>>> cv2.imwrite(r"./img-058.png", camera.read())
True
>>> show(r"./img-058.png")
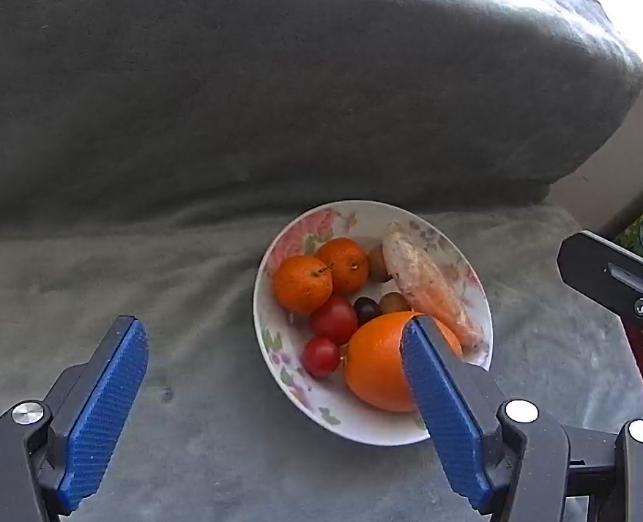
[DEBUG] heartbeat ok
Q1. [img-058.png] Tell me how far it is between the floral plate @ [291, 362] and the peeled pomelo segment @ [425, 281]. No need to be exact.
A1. Roughly 10 cm.

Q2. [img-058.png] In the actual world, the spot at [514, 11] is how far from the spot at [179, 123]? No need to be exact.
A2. Roughly 24 cm.

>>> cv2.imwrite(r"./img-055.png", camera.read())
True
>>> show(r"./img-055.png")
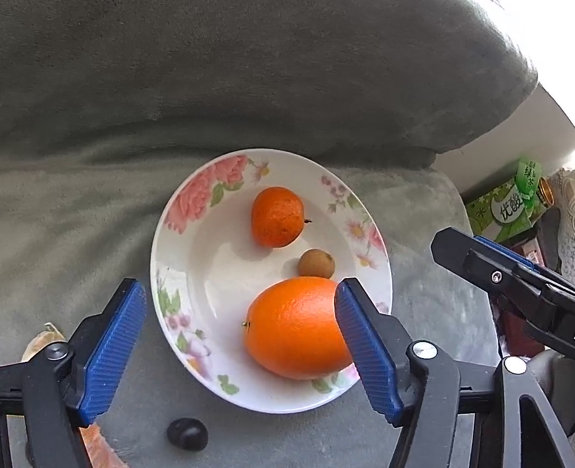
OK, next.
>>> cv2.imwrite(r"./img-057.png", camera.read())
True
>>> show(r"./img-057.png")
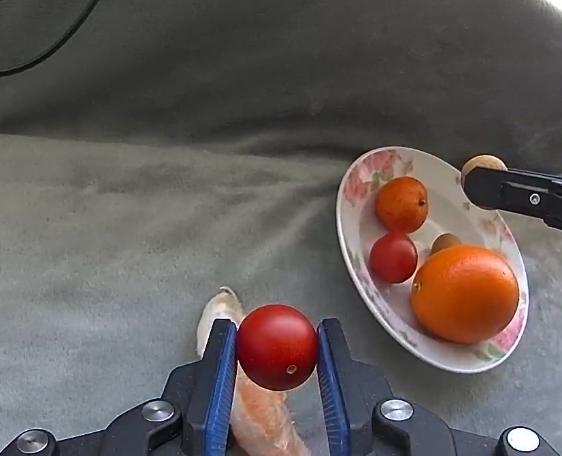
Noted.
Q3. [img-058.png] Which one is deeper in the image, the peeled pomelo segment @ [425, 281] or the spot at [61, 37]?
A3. The peeled pomelo segment @ [425, 281].

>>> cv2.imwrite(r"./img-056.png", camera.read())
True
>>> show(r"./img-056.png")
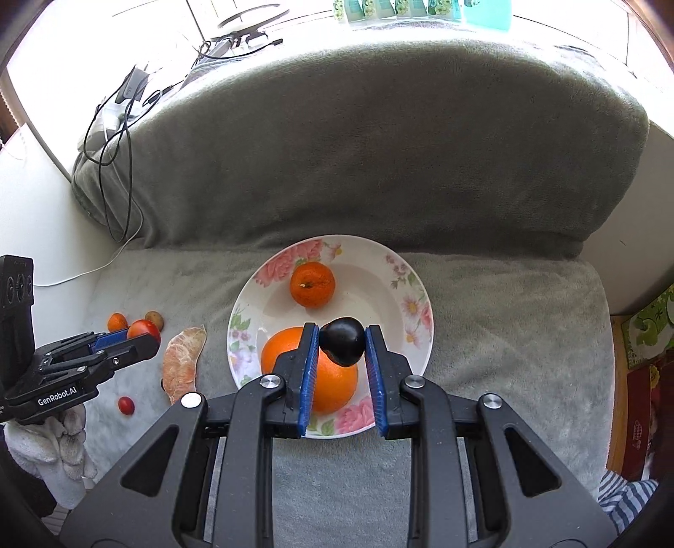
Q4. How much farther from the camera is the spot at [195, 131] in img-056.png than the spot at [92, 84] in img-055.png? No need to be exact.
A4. 3 cm.

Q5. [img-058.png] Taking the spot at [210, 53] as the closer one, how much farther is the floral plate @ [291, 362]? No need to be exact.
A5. Roughly 5 cm.

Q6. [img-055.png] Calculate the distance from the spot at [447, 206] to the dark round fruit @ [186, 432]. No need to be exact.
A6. Roughly 37 cm.

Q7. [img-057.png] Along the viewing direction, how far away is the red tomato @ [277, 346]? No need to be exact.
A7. Roughly 11 cm.

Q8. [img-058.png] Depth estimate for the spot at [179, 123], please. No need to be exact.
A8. Roughly 27 cm.

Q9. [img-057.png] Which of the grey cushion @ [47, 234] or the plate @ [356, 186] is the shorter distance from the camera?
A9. The grey cushion.

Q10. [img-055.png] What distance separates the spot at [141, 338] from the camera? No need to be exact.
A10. Roughly 19 cm.

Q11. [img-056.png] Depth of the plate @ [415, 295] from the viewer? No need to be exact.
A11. Roughly 21 cm.

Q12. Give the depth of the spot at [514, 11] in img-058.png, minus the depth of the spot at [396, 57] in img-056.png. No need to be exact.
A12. 13 cm.

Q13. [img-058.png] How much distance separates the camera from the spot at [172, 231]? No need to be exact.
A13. Roughly 32 cm.

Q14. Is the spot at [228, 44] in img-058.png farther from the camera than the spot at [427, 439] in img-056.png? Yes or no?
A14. Yes.

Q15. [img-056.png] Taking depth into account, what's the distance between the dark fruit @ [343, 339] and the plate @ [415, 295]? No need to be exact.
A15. Roughly 11 cm.

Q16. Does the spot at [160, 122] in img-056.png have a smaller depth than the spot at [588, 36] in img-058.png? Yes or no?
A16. Yes.

